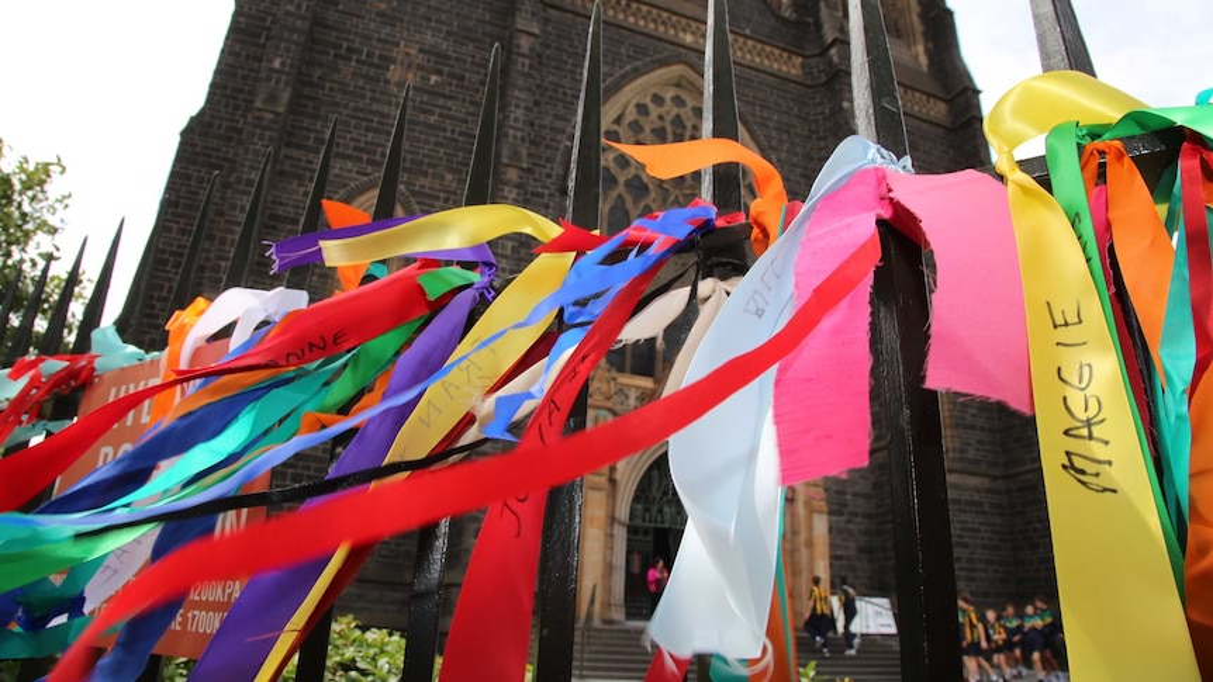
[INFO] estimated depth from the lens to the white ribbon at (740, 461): 55.7 cm
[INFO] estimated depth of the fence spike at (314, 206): 112.9 cm
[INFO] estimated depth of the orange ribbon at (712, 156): 71.8 cm
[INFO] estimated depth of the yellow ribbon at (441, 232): 82.8 cm
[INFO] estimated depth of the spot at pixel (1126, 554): 46.0 cm
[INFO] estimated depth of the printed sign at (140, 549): 101.5 cm
